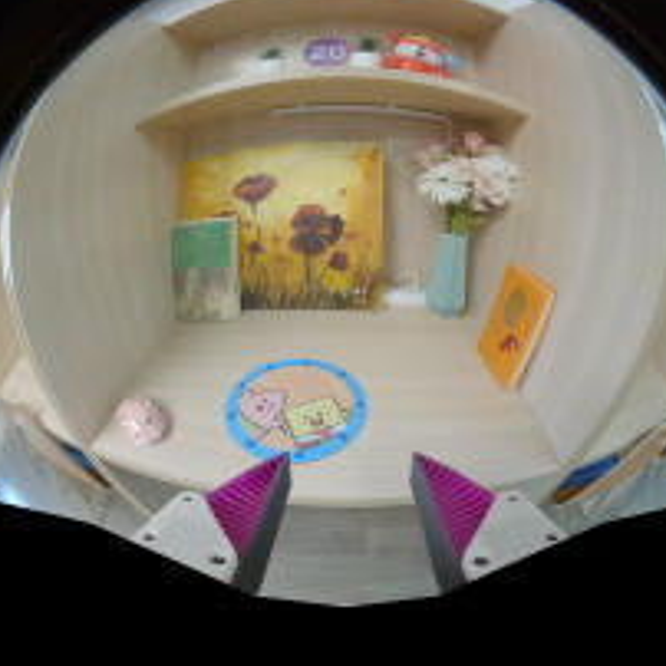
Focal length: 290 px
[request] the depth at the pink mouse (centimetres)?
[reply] 34.4 centimetres
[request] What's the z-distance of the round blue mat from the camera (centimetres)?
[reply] 42.4 centimetres
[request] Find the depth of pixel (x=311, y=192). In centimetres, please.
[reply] 58.6 centimetres
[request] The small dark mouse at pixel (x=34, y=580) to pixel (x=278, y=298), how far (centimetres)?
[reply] There isn't a small dark mouse in this view.
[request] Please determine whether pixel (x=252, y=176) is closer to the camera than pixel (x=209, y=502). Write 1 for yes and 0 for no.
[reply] 0
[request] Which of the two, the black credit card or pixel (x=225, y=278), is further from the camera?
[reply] I can't tell, because I don't see any black credit card.
